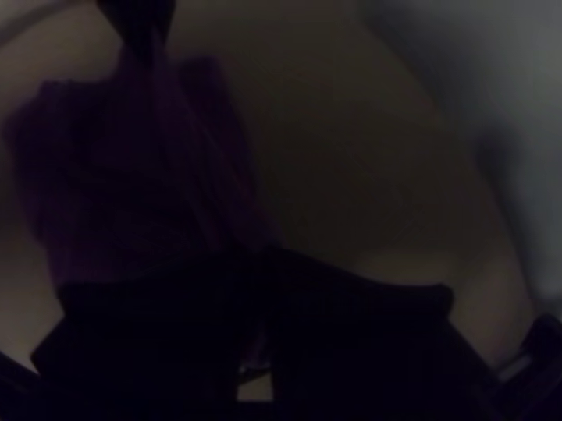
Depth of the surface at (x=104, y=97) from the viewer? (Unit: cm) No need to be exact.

14 cm

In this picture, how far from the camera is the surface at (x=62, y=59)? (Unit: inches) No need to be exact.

7 in

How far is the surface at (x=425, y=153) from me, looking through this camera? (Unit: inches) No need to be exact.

10 in

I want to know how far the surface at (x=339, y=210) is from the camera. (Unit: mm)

205 mm

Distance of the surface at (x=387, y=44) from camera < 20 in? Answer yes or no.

yes

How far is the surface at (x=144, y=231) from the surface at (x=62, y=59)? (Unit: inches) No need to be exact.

10 in

